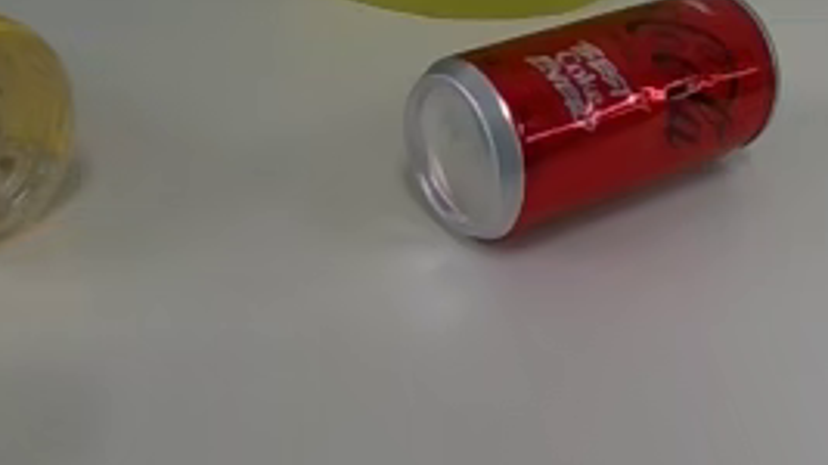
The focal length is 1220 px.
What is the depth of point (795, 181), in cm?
39.1
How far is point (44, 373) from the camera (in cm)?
30.1
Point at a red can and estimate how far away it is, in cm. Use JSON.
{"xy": [522, 131], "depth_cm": 32.0}
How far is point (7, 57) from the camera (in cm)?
31.4
